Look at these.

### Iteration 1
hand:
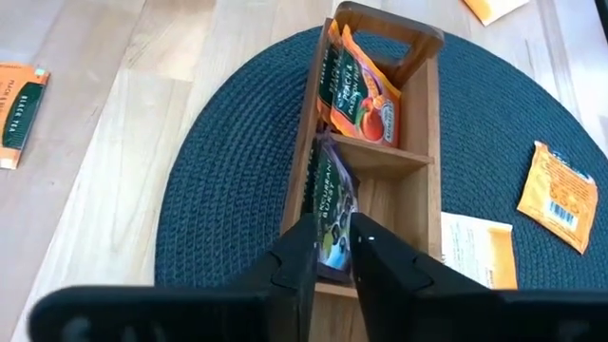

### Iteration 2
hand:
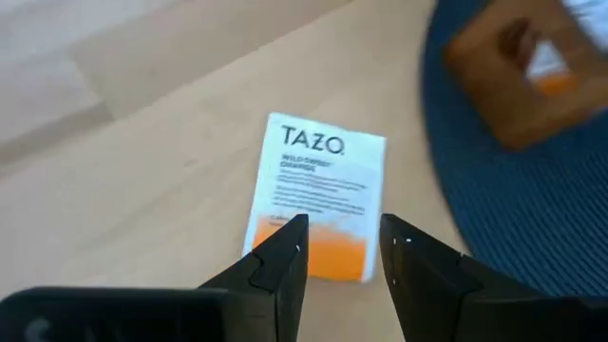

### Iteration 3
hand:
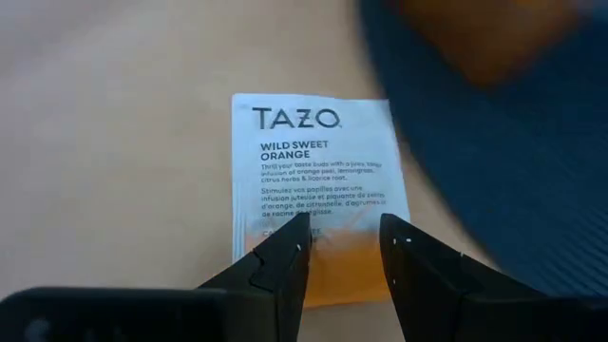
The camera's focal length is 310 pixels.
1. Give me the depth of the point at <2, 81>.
104 mm
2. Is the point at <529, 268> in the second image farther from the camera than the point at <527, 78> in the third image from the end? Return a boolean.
False
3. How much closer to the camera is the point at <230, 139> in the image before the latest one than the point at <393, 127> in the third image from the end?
56 mm
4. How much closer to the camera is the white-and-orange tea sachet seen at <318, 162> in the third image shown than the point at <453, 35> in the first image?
162 mm
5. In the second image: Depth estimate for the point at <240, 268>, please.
66 mm
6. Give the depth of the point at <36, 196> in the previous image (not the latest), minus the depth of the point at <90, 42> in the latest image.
21 mm
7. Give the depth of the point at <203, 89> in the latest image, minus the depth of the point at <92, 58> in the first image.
-84 mm
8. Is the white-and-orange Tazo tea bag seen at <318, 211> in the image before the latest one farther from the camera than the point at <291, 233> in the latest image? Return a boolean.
True
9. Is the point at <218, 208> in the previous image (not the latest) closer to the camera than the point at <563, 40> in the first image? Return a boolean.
True
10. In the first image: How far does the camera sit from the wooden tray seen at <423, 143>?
190 mm
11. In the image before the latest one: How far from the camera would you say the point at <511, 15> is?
153 mm
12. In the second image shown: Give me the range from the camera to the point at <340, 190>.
164 mm
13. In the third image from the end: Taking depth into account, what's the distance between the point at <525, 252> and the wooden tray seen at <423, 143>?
131 mm
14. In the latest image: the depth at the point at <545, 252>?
122 mm
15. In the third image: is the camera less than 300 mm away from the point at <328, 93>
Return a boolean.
True
